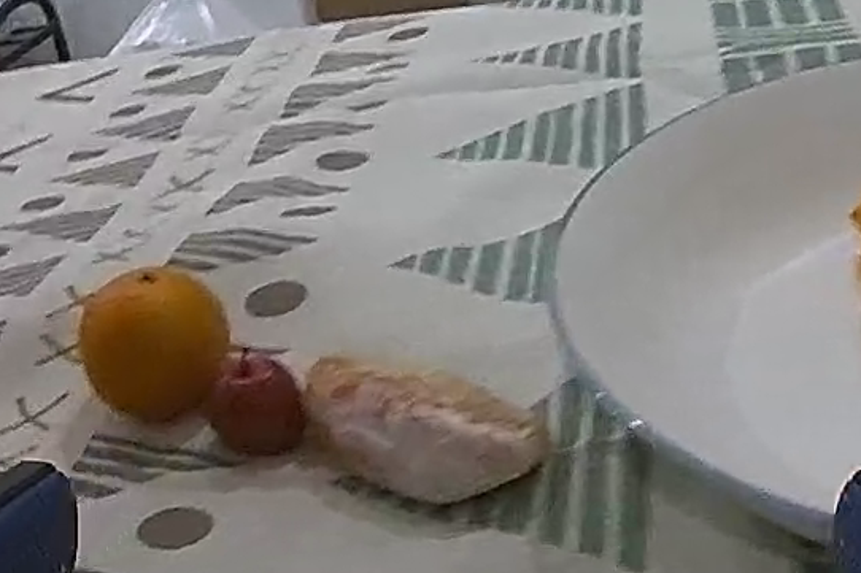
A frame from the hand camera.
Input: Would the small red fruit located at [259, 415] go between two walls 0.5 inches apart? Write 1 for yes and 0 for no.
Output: 0
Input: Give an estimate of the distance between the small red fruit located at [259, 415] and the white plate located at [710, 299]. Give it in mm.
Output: Straight line: 113 millimeters.
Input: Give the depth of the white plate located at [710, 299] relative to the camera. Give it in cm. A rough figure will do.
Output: It's 29 centimeters away.
